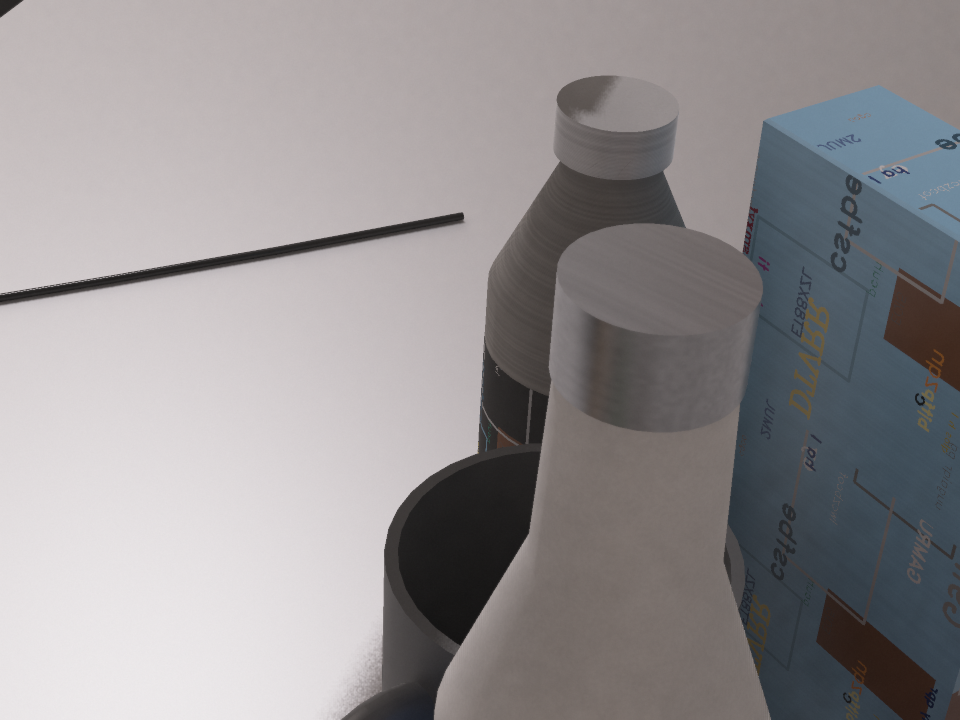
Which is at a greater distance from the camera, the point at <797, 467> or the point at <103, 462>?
point at <103, 462>
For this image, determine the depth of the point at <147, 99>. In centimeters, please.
78.2
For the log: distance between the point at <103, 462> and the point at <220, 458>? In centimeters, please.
3.9
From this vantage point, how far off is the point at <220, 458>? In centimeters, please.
57.5
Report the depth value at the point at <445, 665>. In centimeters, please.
35.8
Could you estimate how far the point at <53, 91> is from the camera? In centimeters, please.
78.4
